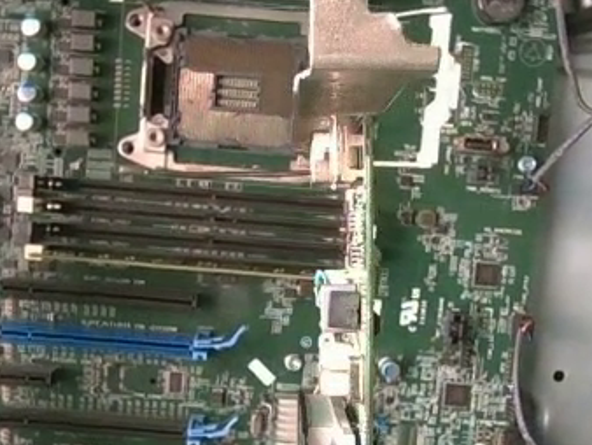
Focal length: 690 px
What distance separates the surface at column 181, row 244 from the surface at column 193, row 375 in inches?
Answer:
~2.4 in
How far is the surface at column 160, row 146 from where the picture was taken in inches?
Answer:
~12.3 in
How far off is the surface at column 267, row 235 from whoever took this picture in inches?
Answer:
~12.4 in
